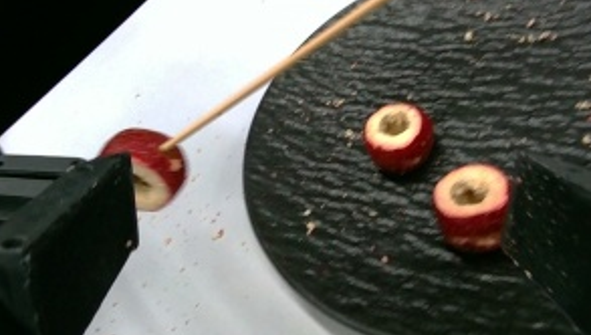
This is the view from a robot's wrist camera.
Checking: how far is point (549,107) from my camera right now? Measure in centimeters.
18.3 centimeters.
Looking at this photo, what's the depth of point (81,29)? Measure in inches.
26.4 inches.
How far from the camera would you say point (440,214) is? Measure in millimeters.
161 millimeters.
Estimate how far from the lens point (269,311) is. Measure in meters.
0.204 meters.
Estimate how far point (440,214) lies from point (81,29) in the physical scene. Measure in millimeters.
684 millimeters.
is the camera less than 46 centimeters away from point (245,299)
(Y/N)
Y.
